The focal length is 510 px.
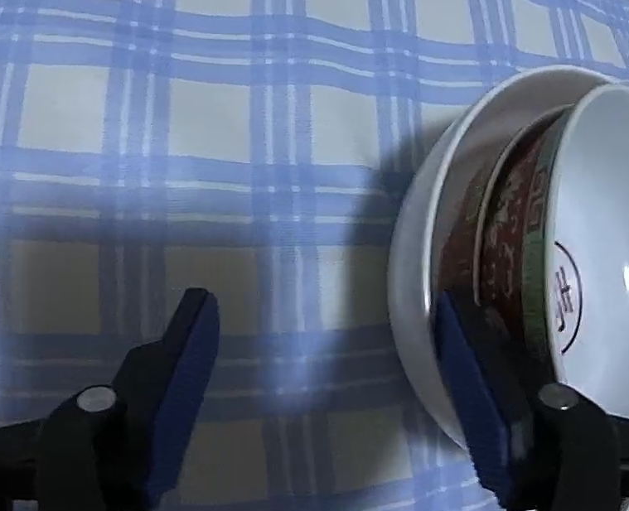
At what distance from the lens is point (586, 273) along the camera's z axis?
0.542ft

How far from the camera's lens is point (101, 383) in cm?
14.6

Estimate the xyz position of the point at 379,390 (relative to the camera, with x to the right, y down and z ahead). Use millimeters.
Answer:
(22, 46, 169)

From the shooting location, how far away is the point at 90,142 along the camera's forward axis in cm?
14.9

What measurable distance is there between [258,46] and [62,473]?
0.152 metres

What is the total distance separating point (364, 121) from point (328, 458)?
0.387 feet

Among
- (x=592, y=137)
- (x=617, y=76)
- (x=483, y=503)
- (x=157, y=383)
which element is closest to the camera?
(x=157, y=383)

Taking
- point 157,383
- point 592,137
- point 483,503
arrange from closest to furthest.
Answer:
point 157,383 < point 592,137 < point 483,503

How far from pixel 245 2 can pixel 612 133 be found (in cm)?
13.9

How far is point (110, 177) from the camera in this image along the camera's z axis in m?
0.151

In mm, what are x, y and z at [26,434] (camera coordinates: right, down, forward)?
(-50, 34, 77)

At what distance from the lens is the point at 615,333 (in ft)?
0.544

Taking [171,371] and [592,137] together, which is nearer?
[171,371]

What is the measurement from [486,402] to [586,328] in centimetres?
10.9

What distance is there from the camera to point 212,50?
6.52 inches

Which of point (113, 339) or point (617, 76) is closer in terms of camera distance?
point (113, 339)

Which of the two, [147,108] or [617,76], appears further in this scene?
[617,76]

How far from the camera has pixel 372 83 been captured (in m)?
0.181

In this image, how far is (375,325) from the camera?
17.1cm

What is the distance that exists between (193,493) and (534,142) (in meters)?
0.144

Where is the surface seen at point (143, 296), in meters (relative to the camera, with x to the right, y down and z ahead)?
(-0.052, 0.014, 0.152)

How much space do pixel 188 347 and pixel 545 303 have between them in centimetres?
7.2

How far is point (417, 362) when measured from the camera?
12.6cm
